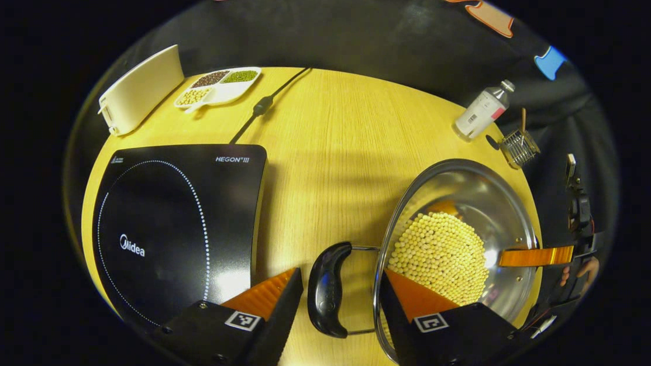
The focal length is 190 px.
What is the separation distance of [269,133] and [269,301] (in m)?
0.221

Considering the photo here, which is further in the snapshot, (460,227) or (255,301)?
(460,227)

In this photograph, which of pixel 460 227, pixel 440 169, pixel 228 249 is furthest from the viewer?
pixel 460 227

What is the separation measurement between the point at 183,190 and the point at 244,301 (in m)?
0.117

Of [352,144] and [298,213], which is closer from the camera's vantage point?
[298,213]

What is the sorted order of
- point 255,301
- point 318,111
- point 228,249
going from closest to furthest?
point 255,301, point 228,249, point 318,111

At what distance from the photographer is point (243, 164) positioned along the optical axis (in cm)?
15.5

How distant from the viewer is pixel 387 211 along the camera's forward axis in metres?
0.202

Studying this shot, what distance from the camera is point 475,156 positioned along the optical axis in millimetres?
288

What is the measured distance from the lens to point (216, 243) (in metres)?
0.118

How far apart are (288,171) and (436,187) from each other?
0.528 ft

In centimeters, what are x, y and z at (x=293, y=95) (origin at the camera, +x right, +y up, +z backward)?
(-5.7, 17.1, -28.8)

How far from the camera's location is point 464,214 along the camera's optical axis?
180mm

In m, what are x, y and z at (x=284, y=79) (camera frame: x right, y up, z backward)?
(-0.086, 0.233, -0.313)

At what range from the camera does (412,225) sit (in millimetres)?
177

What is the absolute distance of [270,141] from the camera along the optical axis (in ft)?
0.760

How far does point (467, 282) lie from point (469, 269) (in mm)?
20

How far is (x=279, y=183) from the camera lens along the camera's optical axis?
20.3cm

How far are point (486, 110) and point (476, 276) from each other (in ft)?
1.023

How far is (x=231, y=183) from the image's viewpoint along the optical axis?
14.5cm

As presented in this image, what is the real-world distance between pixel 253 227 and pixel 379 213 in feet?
0.444

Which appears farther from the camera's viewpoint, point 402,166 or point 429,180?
point 402,166

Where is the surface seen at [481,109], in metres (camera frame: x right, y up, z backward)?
(0.274, 0.160, -0.225)
